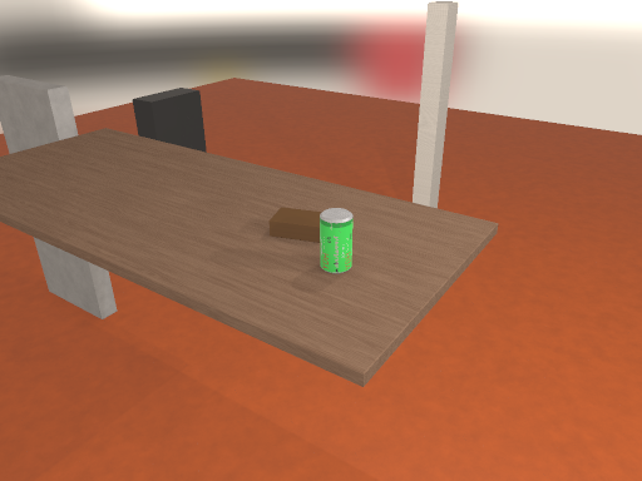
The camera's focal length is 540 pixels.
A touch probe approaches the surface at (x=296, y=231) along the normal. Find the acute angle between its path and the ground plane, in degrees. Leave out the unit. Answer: 1
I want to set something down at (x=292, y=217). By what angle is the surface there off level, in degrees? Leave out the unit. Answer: 1
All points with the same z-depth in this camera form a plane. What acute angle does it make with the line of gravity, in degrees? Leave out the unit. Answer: 28
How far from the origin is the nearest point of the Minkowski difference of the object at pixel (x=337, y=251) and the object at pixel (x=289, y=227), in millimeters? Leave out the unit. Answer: 78
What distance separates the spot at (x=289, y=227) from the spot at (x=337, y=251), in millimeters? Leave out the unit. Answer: 194
